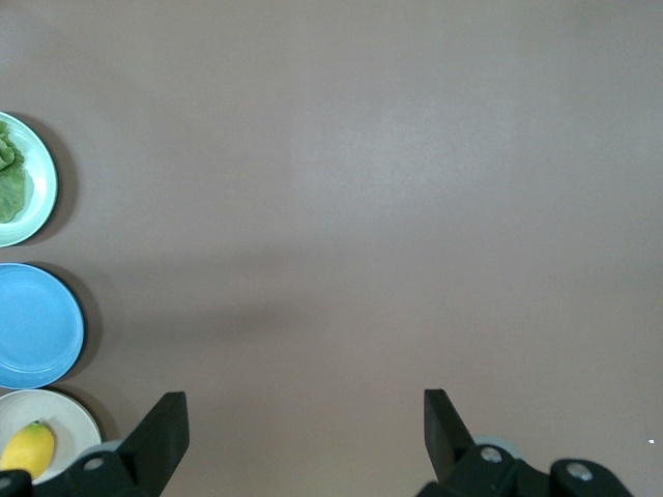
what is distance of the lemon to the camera 59.5 centimeters or so.
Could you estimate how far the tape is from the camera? I can't find the tape in this picture.
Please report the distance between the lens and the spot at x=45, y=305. It's 61.3 centimeters away.
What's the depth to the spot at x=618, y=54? Looks like 58.8 centimeters.
